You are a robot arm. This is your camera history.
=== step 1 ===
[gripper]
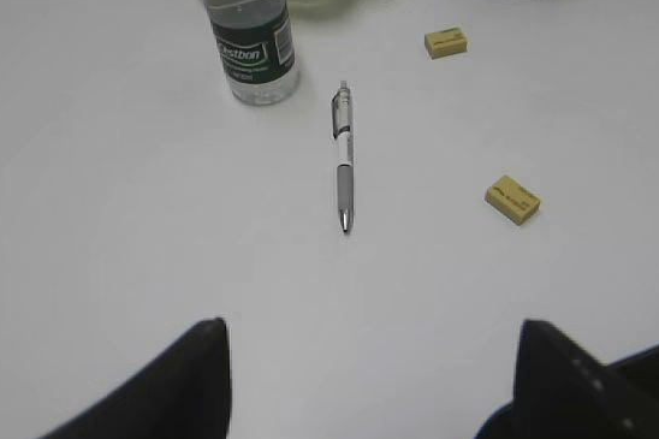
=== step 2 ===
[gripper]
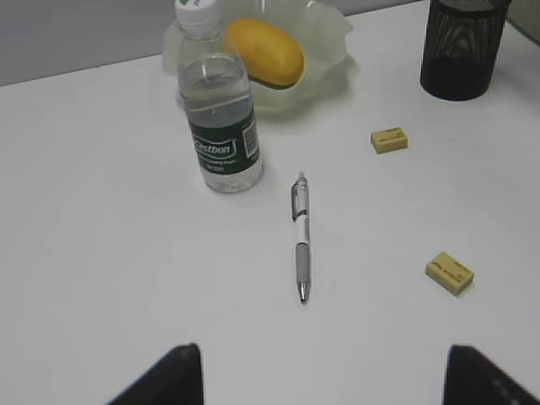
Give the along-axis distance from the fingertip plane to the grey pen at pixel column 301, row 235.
32.8 cm
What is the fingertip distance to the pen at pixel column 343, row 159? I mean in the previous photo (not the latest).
32.7 cm
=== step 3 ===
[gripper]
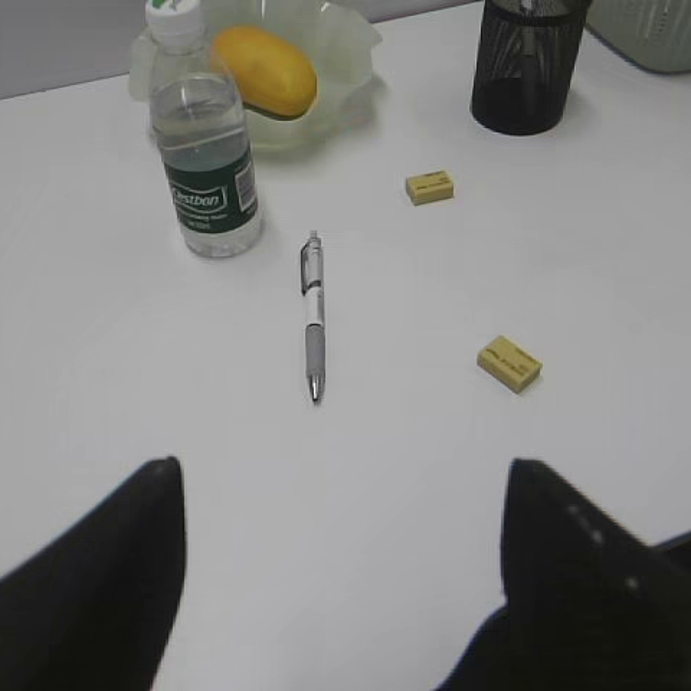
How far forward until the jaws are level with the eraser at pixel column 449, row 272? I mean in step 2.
28.5 cm
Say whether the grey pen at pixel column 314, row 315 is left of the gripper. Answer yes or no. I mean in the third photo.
Yes
